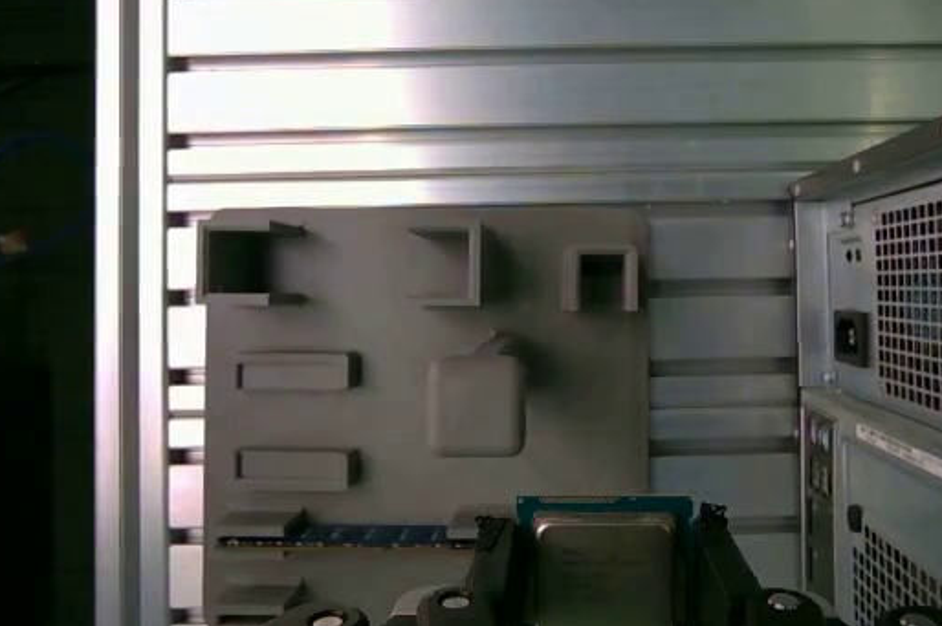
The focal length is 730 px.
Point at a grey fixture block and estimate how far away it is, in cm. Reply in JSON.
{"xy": [275, 469], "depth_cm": 34.8}
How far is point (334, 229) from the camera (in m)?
0.362
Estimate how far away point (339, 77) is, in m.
0.370
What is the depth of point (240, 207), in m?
0.368
